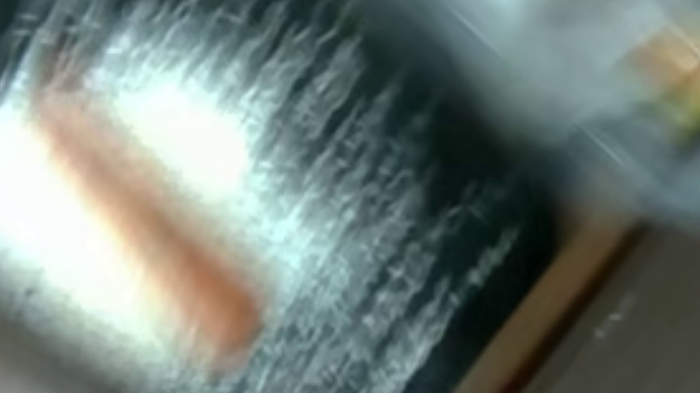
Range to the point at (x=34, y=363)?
It's roughly 34.3 centimeters from the lens.
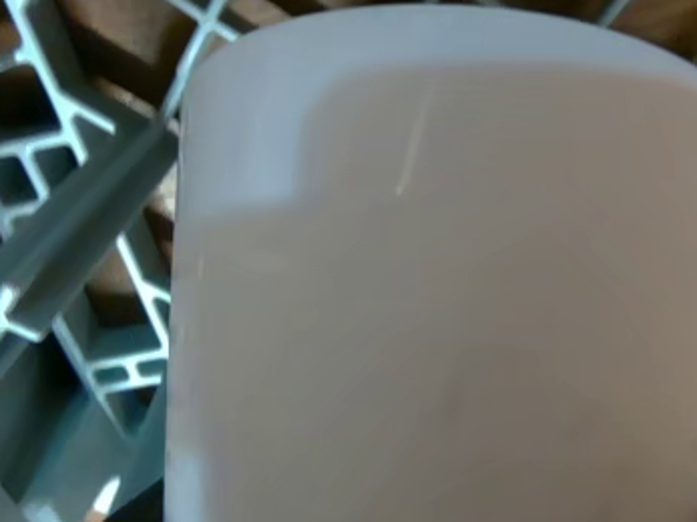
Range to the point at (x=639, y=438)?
It's roughly 6.5 centimeters from the lens.
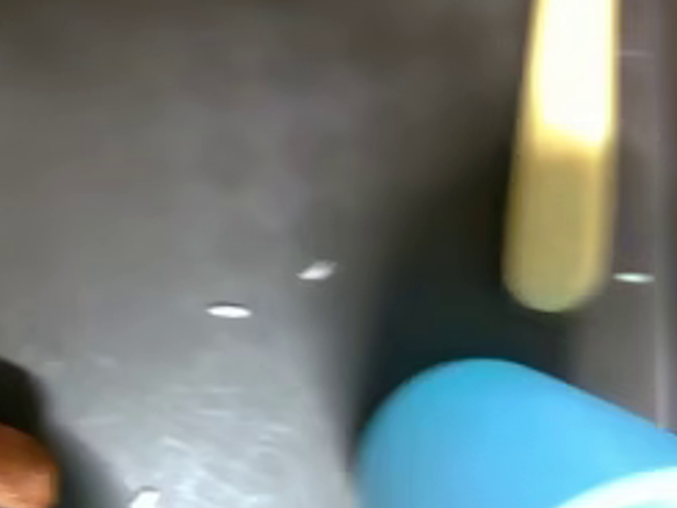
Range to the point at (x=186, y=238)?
It's roughly 19.2 centimeters from the lens.
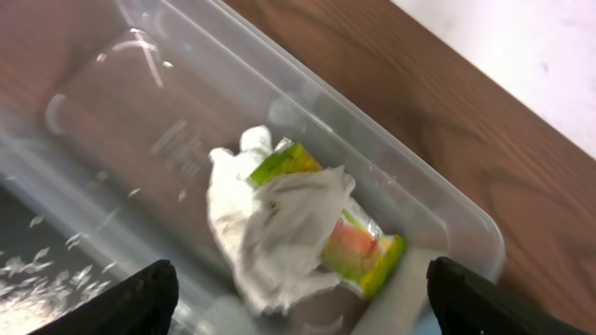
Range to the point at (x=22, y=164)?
It's roughly 21.6 centimeters from the lens.
